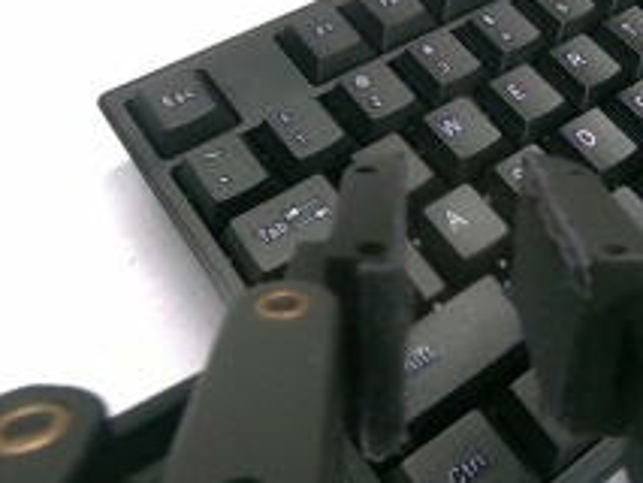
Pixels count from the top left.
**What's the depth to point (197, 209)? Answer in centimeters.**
approximately 13.9 cm

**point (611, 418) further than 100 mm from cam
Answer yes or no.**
no

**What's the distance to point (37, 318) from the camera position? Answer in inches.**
approximately 5.8 in

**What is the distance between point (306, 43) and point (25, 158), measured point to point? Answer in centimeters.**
approximately 7.3 cm

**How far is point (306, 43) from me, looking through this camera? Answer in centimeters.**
approximately 15.6 cm

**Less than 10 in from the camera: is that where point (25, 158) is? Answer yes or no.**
yes

